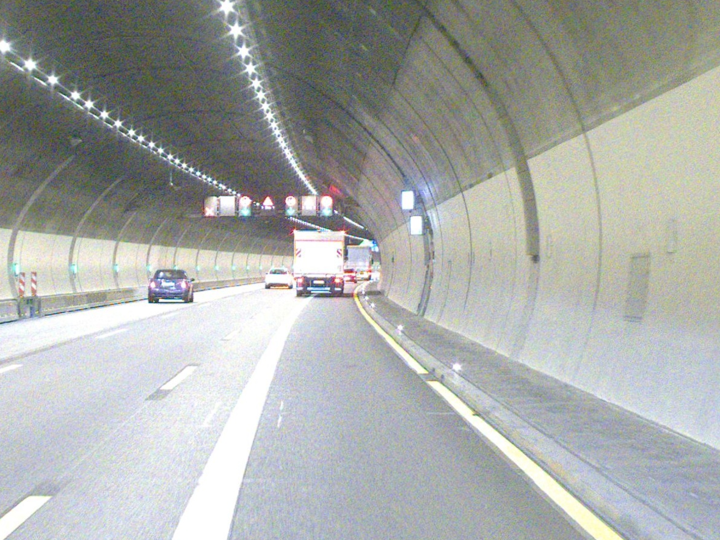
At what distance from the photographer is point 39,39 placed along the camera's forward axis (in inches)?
2265

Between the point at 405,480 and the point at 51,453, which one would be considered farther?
the point at 51,453

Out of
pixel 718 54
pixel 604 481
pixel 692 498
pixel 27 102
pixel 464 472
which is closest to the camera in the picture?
pixel 692 498

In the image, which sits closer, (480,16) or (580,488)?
(580,488)

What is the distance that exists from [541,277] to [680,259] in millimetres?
12694

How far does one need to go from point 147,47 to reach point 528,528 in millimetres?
53100

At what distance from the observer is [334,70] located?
5539 cm

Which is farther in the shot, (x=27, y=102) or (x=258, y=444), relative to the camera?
(x=27, y=102)

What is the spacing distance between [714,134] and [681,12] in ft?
3.59

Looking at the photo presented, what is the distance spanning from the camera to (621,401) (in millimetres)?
21718

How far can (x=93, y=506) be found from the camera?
13710 mm

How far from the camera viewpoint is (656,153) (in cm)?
2125

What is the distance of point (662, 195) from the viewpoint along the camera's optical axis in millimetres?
21349

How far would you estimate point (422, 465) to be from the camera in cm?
1633

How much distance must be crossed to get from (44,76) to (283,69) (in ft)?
23.8

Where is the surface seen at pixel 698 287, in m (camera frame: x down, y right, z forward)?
(0.16, 3.11, 19.32)

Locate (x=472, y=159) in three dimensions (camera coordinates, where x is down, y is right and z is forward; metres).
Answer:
(-2.25, 2.30, 42.88)

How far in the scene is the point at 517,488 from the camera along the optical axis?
47.8 ft

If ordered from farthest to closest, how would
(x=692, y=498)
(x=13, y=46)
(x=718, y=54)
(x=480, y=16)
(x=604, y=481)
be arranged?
(x=13, y=46)
(x=480, y=16)
(x=718, y=54)
(x=604, y=481)
(x=692, y=498)

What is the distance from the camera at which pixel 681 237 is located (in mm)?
20331

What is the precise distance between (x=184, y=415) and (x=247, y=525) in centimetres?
914

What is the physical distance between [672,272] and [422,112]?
84.7ft

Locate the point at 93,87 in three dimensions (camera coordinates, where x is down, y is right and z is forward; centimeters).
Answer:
(-623, -920, 7201)
